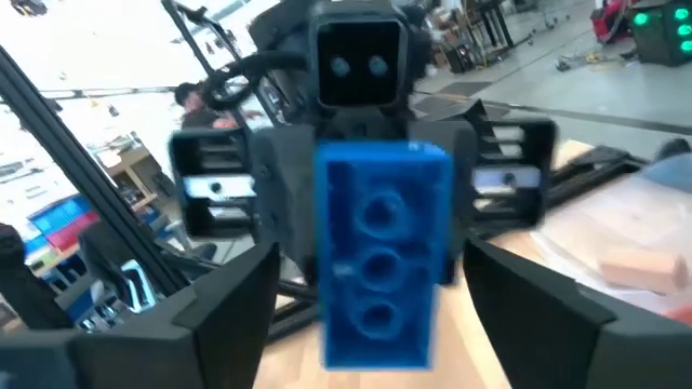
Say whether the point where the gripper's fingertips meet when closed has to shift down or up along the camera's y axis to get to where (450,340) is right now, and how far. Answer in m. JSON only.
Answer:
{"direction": "down", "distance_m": 0.162}

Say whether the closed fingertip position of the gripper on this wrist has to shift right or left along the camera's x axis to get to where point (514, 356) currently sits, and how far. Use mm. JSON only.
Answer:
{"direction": "right", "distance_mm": 30}

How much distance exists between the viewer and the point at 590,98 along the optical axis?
9.327 ft

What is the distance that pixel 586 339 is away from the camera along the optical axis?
0.201ft

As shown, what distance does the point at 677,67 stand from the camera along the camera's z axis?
2.575m

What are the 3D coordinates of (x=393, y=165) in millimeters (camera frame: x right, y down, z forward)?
(12, -6, 86)

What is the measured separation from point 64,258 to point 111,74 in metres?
2.034

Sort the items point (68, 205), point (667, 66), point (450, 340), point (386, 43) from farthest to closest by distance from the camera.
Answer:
point (68, 205) → point (667, 66) → point (450, 340) → point (386, 43)

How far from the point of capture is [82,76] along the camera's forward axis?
3664 mm

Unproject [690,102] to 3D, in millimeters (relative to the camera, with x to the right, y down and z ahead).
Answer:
(2107, -547, 2118)

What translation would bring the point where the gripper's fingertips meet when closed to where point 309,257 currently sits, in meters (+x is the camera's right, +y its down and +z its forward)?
(-0.022, 0.002, 0.002)

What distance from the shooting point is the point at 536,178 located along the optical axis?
179 mm

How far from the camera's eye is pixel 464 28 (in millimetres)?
5340

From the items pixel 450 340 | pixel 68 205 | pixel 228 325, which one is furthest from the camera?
pixel 68 205

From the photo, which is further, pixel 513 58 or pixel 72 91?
pixel 513 58

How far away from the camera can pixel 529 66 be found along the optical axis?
14.717 feet

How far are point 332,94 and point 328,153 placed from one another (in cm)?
10.2

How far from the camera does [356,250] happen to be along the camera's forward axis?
9.3 centimetres

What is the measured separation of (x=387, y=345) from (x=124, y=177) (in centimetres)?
486.6

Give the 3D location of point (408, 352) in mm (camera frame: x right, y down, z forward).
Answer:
(18, 46, 99)

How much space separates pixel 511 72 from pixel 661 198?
15.521 ft

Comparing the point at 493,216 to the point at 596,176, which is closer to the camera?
the point at 493,216

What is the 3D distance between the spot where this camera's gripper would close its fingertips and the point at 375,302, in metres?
0.018

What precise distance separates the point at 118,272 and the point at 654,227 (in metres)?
2.670

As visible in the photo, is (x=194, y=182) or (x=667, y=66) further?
(x=667, y=66)

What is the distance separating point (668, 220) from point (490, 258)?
1.523 feet

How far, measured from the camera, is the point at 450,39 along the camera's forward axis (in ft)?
17.956
